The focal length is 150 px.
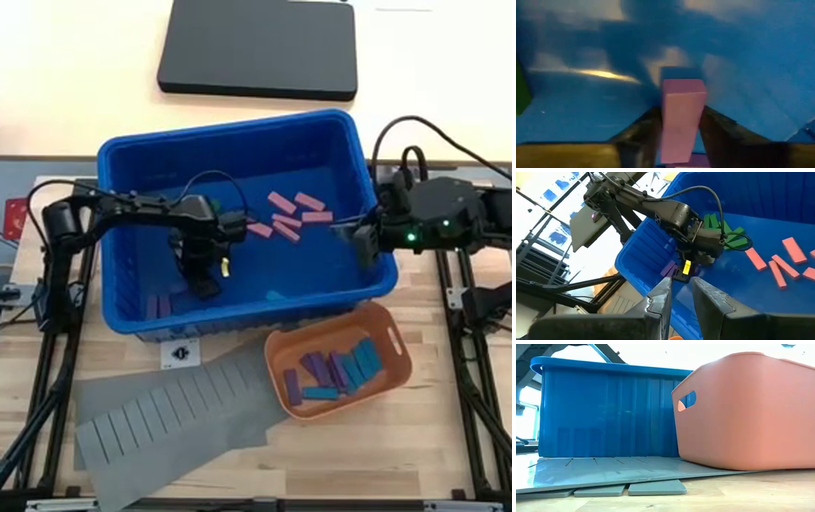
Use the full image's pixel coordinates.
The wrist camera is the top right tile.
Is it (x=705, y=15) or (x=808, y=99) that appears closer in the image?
(x=705, y=15)

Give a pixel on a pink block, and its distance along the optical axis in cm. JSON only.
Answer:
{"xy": [680, 114], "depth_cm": 9.3}

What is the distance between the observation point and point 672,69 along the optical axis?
0.092 meters

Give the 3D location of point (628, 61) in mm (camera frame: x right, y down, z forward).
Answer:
(-22, -14, 86)

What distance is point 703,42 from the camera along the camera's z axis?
8.4 cm

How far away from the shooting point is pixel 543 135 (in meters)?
0.115

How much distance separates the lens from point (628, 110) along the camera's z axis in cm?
10.8

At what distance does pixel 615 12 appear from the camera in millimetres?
72

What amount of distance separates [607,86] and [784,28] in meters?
0.108

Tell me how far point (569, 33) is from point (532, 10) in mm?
16

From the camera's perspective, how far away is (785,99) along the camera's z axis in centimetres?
11.6

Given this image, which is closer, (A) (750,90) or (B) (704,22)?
(B) (704,22)

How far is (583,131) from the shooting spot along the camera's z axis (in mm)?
116

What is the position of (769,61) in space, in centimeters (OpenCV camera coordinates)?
(6.5, -1.5, 9.4)

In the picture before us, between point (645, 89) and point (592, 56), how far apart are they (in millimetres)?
36

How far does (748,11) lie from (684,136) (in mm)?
85

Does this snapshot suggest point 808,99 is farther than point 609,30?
Yes

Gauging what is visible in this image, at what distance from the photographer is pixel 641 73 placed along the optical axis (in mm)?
92
